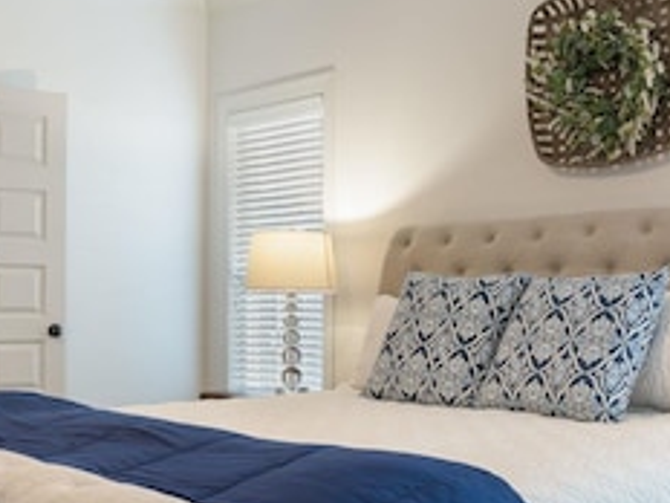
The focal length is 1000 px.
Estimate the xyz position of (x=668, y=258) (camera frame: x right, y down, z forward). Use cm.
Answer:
(115, 3, 335)

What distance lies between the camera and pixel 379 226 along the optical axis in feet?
15.5

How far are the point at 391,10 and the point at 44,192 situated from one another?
1.95 metres

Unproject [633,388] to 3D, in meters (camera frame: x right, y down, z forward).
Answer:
(0.92, 0.42, 2.96)

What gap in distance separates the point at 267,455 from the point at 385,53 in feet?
10.4

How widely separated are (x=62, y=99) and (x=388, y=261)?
6.40 ft

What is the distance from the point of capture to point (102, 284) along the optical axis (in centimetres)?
541

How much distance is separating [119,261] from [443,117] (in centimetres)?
205

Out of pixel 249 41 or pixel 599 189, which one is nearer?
pixel 599 189

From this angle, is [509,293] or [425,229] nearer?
[509,293]

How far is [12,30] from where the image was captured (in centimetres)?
517

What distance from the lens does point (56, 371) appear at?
5189 millimetres

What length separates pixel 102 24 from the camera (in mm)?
5501

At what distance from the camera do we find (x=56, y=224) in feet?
17.0

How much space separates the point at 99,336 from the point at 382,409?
263 centimetres

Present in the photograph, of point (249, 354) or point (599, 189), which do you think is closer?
point (599, 189)

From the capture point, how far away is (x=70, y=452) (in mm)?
2058

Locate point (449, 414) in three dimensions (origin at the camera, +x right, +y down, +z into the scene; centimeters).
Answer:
(34, 49, 293)

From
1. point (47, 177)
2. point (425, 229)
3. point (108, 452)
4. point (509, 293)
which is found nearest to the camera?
point (108, 452)

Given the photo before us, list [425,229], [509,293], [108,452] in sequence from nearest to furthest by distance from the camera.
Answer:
[108,452]
[509,293]
[425,229]

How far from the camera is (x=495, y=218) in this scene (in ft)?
13.6

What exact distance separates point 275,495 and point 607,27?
2.67 metres

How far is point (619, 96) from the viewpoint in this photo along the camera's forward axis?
3.62m
